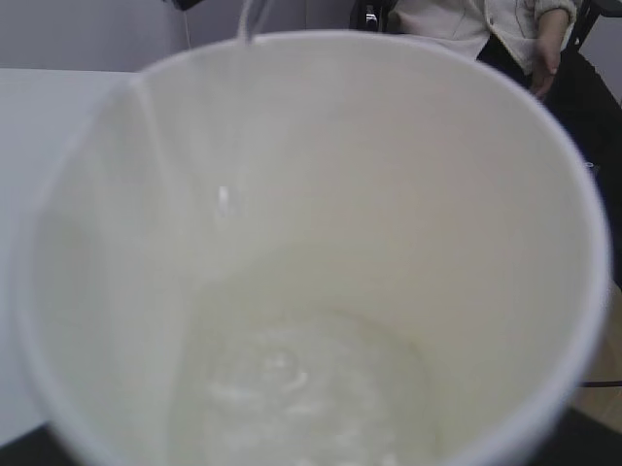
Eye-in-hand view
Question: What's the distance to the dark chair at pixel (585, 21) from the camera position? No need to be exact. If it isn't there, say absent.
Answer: around 41 in

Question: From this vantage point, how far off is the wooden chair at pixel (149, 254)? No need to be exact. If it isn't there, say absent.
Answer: absent

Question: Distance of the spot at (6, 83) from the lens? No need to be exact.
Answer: around 22 in

